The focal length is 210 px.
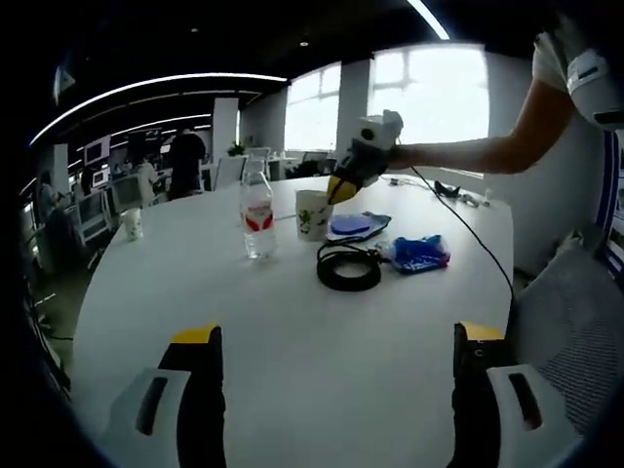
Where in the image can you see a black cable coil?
[348, 266]

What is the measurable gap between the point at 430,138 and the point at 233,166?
2334 millimetres

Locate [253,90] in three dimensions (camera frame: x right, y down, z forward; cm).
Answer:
(-208.6, -400.0, 413.4)

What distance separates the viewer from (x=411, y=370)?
6.88 inches

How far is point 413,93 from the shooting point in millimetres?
2065

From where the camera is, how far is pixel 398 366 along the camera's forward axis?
18.1 centimetres

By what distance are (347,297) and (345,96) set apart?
3.59m

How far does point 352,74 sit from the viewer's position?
260.2cm

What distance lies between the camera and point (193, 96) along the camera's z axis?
341.9 cm

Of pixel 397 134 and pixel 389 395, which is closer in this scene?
pixel 389 395

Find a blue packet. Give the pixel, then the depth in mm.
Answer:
(417,253), 386 mm

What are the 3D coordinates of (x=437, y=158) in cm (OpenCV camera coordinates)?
(20.4, -15.9, 34.1)

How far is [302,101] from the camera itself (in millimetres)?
3642

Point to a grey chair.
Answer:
[570,312]

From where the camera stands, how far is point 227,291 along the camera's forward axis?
0.28 metres

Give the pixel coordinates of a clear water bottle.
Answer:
(258, 218)

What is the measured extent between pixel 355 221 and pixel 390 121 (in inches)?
11.06

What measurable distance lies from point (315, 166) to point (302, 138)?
159.1 cm

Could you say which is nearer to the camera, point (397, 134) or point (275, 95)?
point (397, 134)

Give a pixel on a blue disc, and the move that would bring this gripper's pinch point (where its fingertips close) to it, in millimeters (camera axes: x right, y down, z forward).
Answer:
(353, 224), offset (55, -89, 385)

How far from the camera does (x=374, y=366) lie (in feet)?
0.60

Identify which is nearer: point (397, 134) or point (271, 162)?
point (397, 134)

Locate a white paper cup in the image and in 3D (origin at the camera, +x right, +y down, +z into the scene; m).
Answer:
(312,215), at (-0.032, -0.039, 0.331)
